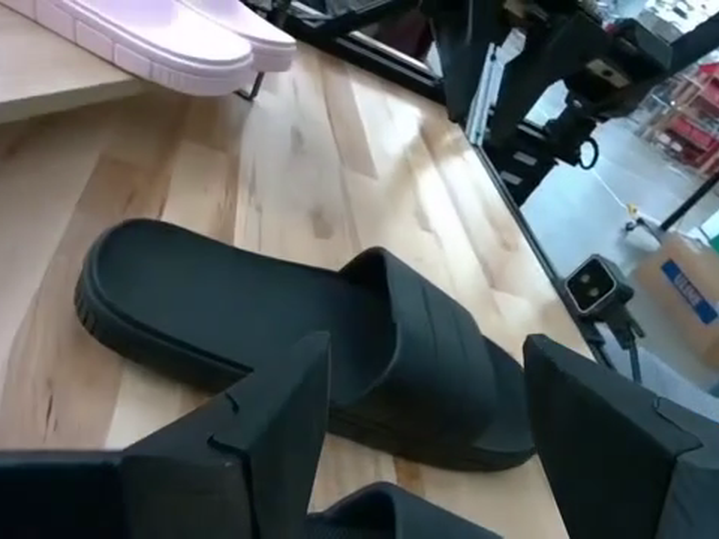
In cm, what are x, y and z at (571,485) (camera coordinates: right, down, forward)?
(3.6, 3.7, 7.9)

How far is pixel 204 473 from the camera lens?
0.167ft

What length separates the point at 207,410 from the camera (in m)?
0.070

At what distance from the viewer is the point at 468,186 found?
0.569 m

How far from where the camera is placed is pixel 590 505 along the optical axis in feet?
0.240

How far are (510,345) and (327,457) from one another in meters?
0.193

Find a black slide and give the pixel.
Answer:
[295,337]

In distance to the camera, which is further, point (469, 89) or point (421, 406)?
point (469, 89)

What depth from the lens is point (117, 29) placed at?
30.2 cm

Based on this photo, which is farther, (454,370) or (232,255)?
(232,255)

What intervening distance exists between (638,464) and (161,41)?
1.112 feet

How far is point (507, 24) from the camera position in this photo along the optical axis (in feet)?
0.901

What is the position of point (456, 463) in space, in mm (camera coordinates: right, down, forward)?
(53, 105, 259)

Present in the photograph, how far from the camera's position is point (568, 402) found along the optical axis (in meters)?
0.079

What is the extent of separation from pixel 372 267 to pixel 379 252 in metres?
0.020

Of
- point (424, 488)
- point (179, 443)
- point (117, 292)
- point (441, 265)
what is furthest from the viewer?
point (441, 265)

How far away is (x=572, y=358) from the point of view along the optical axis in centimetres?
8.6

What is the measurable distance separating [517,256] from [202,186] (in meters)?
0.314
